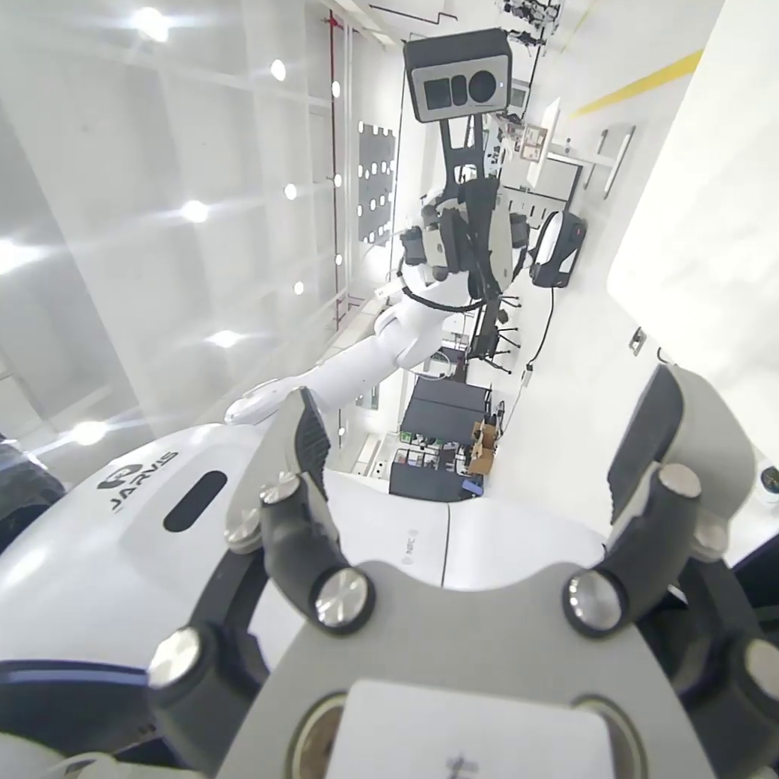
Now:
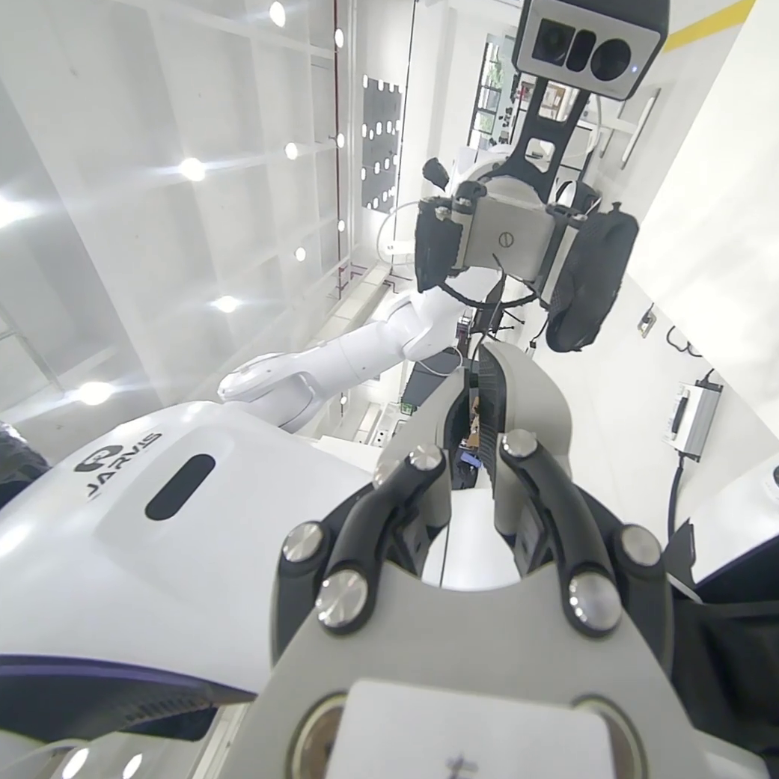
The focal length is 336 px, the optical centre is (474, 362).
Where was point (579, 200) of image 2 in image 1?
[566, 228]
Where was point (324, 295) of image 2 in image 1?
[322, 327]
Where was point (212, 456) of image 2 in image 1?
[224, 472]
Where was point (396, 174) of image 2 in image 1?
[392, 210]
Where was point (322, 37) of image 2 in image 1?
[320, 89]
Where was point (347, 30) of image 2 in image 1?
[343, 82]
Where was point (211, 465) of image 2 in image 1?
[223, 481]
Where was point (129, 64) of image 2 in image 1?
[137, 117]
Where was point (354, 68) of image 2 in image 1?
[350, 115]
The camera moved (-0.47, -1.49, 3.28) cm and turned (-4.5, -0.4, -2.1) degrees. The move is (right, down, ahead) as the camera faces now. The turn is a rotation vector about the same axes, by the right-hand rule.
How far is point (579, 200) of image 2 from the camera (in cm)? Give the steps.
In image 1: (566, 228)
Lens distortion: small
Without the rotation = (566, 228) rotated by (4.5, 0.4, 2.1) degrees = (577, 200)
Shift in x = 577 - 579 = -2 px, too small to triangulate
Depth by eye ≈ 271.6 cm
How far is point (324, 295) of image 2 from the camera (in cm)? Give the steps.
In image 1: (322, 327)
Lens distortion: small
Without the rotation = (322, 327) rotated by (4.5, 0.4, 2.1) degrees = (325, 295)
Shift in x = 325 - 324 = 1 px, too small to triangulate
Depth by eye ≈ 682.9 cm
